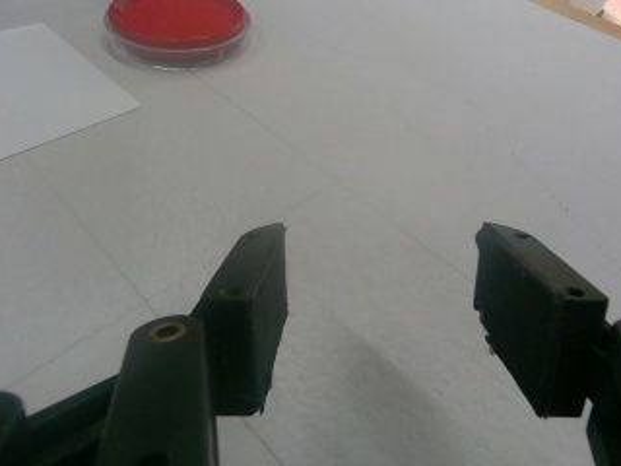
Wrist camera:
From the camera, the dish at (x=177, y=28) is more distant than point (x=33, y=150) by five centimetres.
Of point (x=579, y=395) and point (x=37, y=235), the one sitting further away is point (x=37, y=235).
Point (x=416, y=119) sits twenty-two centimetres from the camera.
